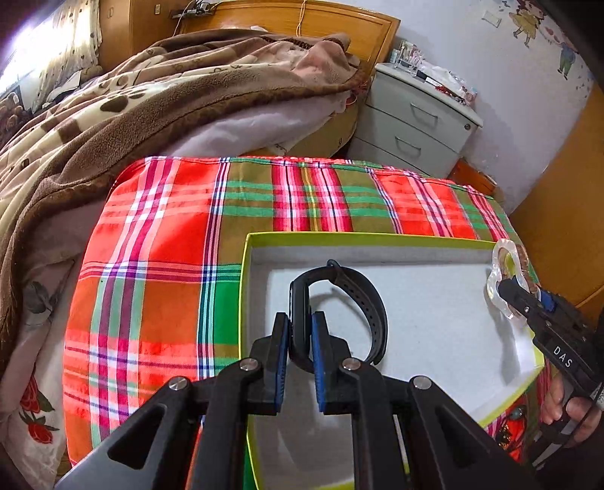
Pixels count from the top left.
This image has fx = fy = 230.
* **the surface at 249,186 z-depth:** 193 mm
* **the surface at 157,327 z-depth:** 123 mm
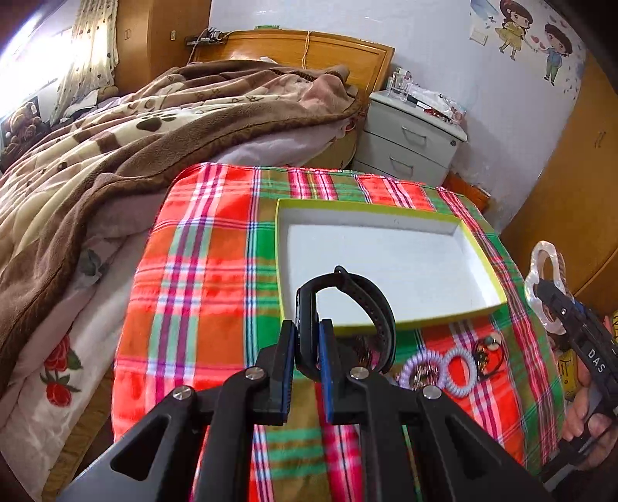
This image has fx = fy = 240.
* **the surface at 221,86 z-depth:** 716 mm
* **the surface at 200,267 z-depth:** 218 mm
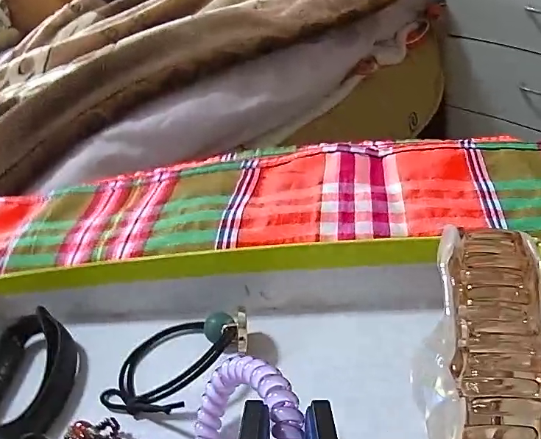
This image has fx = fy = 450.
* **the surface at 263,23 z-depth:** 552 mm
* **the surface at 38,40 z-depth:** 1038 mm
